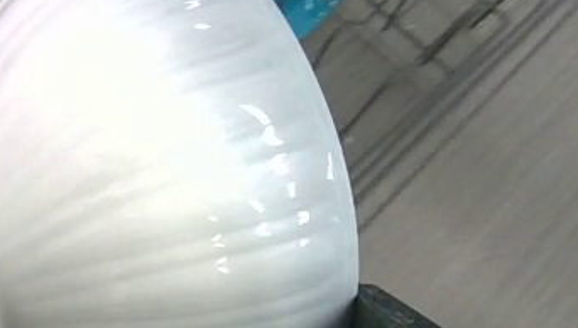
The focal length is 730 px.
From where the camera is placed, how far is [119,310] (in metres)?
0.117

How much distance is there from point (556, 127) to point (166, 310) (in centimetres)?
41.0

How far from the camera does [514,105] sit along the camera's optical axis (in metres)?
0.480

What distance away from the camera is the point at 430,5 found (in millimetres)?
496

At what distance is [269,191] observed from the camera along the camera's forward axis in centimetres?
12.3

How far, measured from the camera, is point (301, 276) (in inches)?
4.99

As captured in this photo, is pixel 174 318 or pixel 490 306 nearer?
pixel 174 318

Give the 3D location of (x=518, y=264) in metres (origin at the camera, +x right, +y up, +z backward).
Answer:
(0.125, -0.057, -0.430)

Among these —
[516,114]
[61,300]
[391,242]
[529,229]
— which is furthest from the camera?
[516,114]

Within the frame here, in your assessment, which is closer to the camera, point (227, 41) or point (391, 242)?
point (227, 41)

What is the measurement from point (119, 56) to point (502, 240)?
1.154 feet

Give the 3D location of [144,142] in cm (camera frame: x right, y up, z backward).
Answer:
(-2.4, 0.3, -11.7)

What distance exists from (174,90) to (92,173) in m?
0.019

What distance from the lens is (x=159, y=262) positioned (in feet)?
0.382

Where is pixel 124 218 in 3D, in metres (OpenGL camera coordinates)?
(-0.027, -0.009, -0.116)

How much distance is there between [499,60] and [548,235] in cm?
11.7

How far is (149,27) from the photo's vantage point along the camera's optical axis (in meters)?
0.124

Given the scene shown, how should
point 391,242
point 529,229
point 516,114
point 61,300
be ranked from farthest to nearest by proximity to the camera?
point 516,114, point 529,229, point 391,242, point 61,300

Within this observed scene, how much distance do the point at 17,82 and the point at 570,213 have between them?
0.397m

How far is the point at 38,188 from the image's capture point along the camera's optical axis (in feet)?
0.382

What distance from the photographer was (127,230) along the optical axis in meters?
0.116
